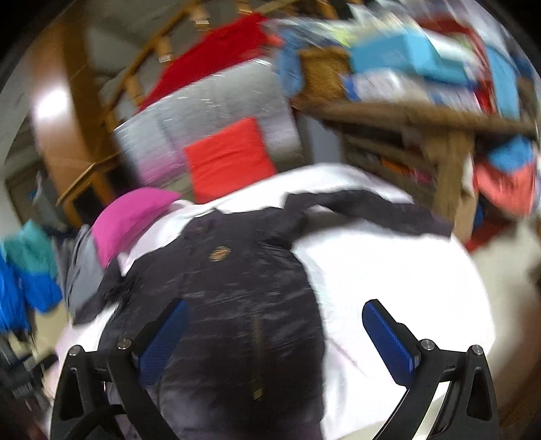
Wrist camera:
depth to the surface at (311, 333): 261 millimeters
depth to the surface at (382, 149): 757 millimeters
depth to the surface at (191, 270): 480 millimeters
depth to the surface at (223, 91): 862 millimeters
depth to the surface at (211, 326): 317 millimeters
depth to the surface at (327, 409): 185 millimeters
